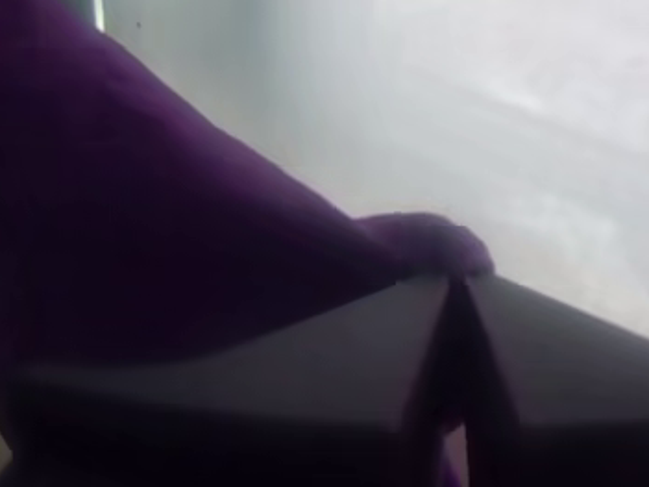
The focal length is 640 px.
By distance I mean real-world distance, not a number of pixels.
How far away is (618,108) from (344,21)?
0.358m

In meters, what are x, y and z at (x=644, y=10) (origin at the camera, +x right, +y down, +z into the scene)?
(0.305, -0.220, 0.525)

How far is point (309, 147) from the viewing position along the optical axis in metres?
0.919

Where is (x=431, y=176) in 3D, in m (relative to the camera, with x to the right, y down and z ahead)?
(0.137, -0.085, 0.805)

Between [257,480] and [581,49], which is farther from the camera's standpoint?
[581,49]

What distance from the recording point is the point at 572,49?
59.7cm

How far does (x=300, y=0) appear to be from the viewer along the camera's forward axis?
0.794m

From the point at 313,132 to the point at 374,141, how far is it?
106 mm

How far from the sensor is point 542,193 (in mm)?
711

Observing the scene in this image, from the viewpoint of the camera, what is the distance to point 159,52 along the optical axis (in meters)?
1.060

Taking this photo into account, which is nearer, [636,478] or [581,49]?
[636,478]

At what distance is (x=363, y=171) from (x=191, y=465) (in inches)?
33.15

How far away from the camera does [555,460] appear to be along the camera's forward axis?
0.039 meters

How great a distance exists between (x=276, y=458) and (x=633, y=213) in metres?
0.696

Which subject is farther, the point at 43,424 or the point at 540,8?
the point at 540,8

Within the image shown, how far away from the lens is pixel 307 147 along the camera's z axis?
0.922 metres

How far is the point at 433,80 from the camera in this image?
2.391 feet
